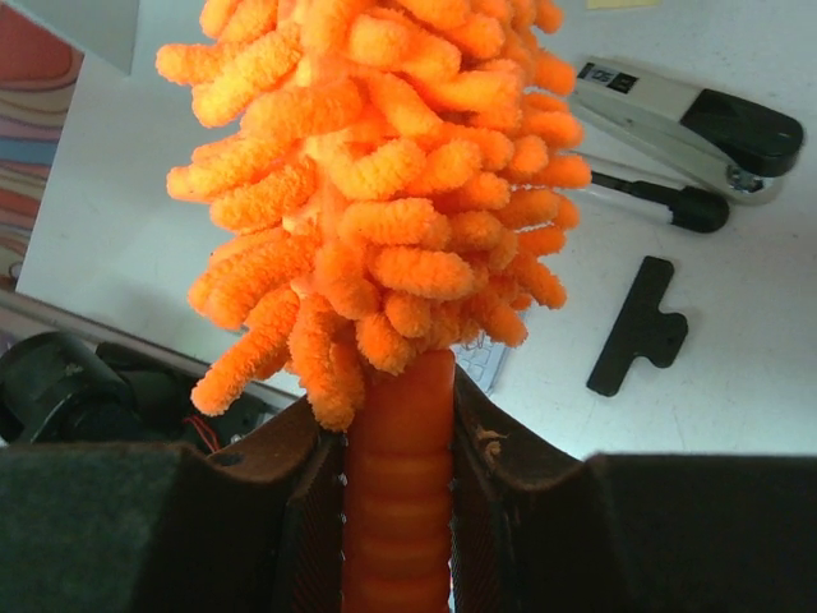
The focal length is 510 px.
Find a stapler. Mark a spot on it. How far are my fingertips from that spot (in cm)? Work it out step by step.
Where the fingertips would meet: at (401, 371), depth ≈ 14.9 cm
Stapler: at (730, 143), depth ≈ 29.5 cm
Forward = object depth - fingertip depth = 29.5 - 14.9 = 14.6 cm
Right of the fingertips ≈ 19.2 cm
Down from the fingertips ≈ -11.6 cm
Straight-line distance = √(forward² + right² + down²) = √(14.6² + 19.2² + (-11.6)²) = 26.8 cm
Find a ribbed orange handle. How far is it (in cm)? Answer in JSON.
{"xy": [398, 454], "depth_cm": 10.2}
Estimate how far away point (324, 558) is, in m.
0.082
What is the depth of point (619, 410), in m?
0.345
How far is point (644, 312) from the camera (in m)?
0.341
